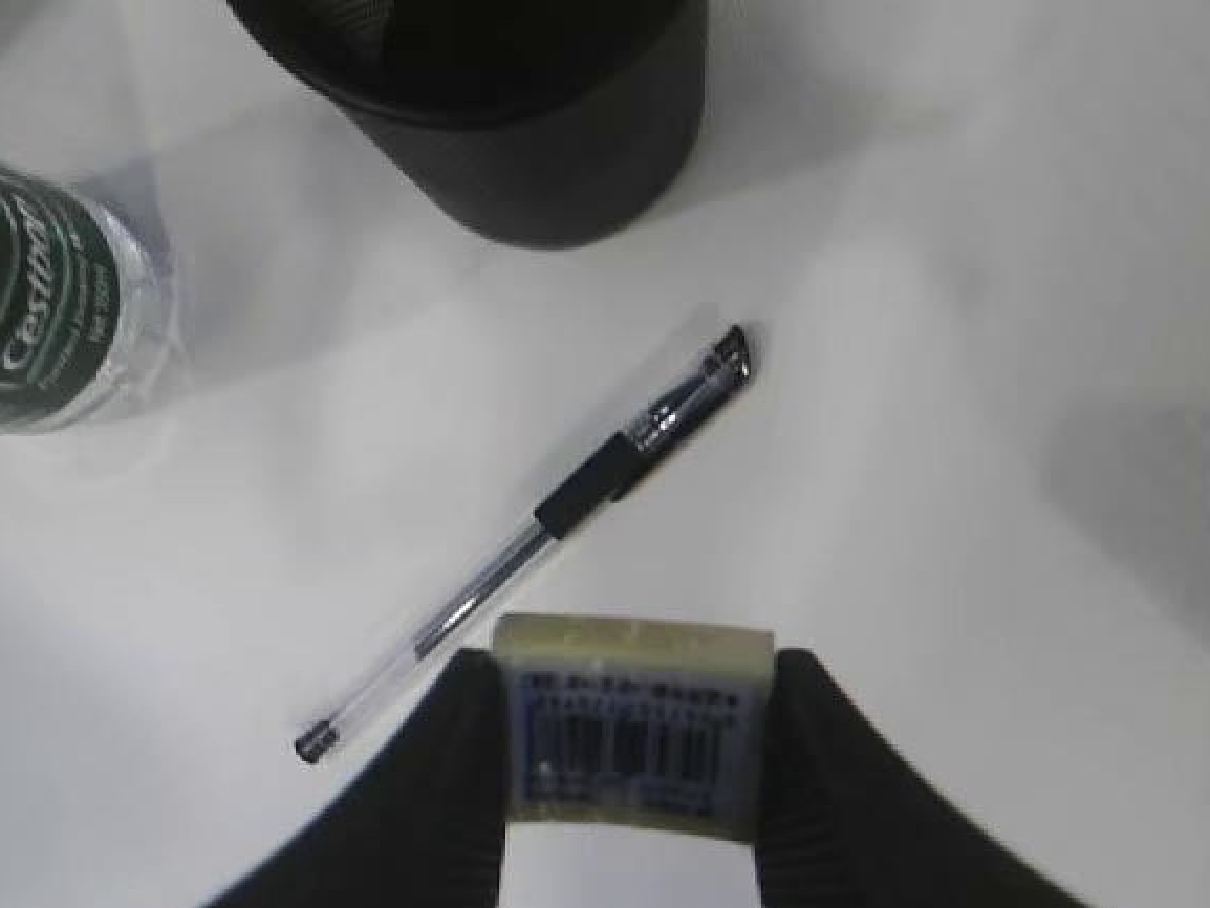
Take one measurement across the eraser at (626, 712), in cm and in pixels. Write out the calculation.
Real span ≈ 2.3 cm
Edge pixels: (615, 825), (636, 618)
Span in the image = sqrt((636 - 615)^2 + (825 - 618)^2) = 208 px
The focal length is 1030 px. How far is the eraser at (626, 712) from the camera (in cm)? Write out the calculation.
Distance = focal length * real span / span in the image = 1030 * 2.3 / 208 = 11.4 cm
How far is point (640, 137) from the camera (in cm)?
20.2
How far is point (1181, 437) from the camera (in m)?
0.25
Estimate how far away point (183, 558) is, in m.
0.27
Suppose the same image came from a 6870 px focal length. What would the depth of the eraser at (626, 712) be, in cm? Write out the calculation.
Distance = focal length * real span / span in the image = 6870 * 2.3 / 208 = 76.0 cm
